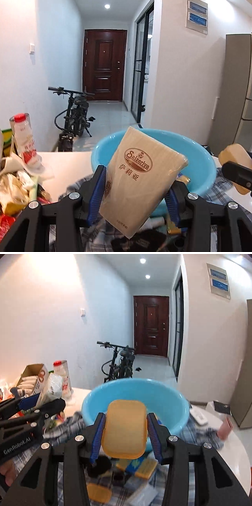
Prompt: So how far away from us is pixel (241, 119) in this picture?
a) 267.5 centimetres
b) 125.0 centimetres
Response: b

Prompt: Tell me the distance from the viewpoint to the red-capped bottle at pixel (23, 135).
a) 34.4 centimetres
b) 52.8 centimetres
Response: a

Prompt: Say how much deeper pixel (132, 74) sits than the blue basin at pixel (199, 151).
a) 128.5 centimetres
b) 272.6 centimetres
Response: b

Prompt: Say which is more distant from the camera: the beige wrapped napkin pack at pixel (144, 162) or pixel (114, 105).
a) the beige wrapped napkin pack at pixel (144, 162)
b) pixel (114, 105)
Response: b

